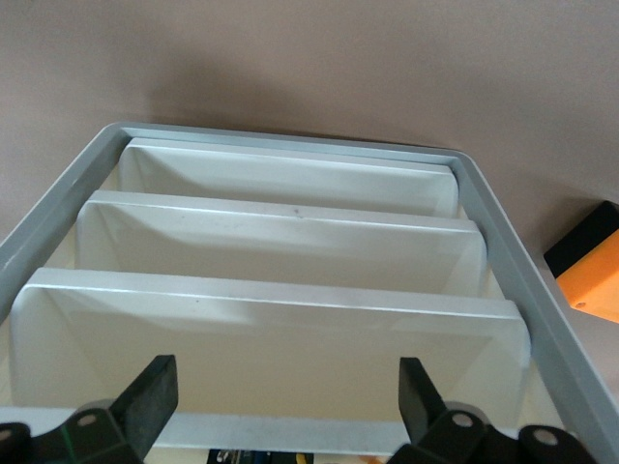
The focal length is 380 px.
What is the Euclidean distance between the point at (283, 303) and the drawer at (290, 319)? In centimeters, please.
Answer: 1.1 cm
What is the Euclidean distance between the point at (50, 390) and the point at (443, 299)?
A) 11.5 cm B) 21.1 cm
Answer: B
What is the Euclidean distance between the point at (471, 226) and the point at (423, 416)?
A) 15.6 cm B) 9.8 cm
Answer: A
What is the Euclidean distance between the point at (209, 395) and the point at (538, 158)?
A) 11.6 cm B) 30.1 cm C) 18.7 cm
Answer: B
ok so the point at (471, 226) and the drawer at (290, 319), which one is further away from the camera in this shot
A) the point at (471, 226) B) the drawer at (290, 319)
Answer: A
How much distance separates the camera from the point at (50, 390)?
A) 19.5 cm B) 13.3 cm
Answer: A
